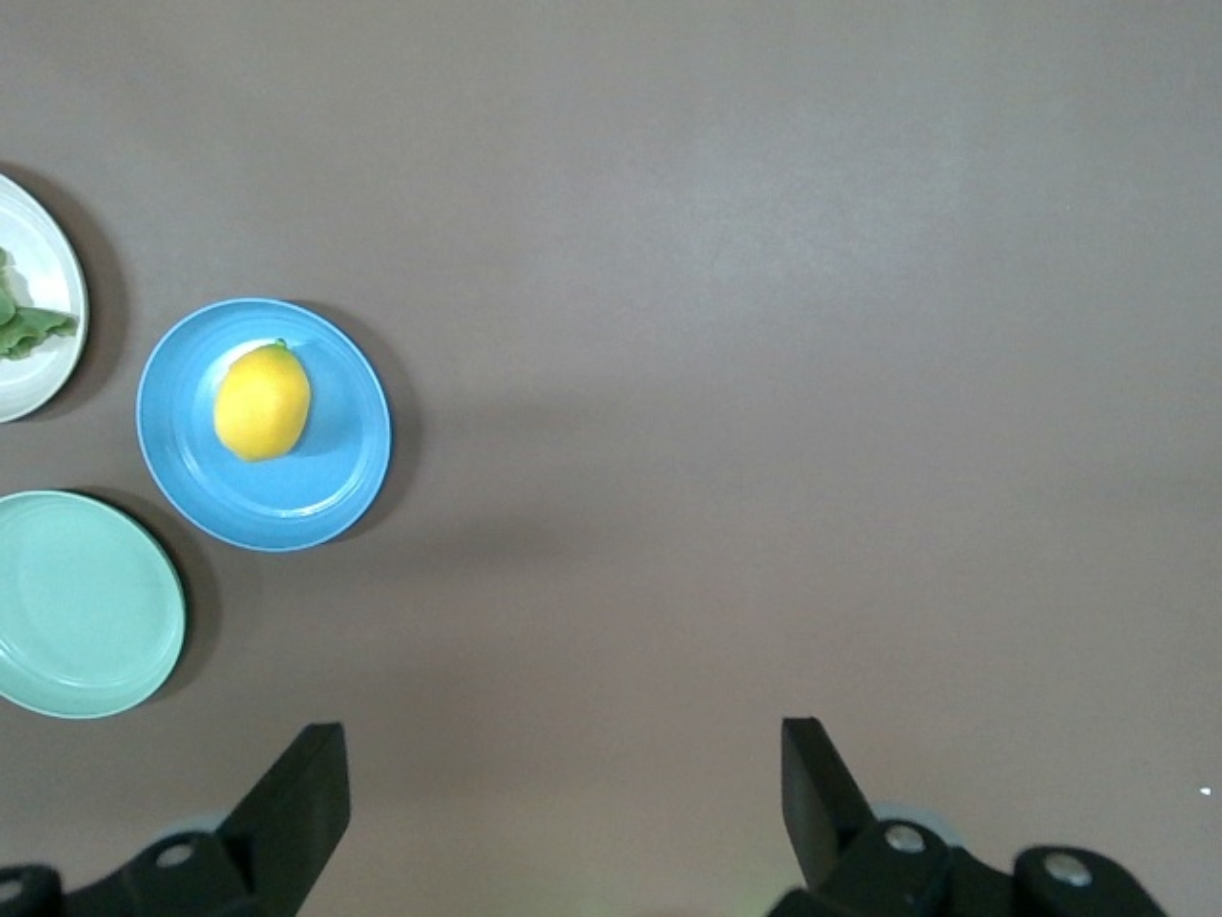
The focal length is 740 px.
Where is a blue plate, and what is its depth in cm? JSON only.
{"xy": [294, 501], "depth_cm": 59.8}
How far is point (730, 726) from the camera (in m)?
0.63
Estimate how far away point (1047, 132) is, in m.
0.53
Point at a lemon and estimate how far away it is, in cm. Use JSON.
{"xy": [260, 409], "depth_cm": 53.3}
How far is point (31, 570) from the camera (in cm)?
62.0
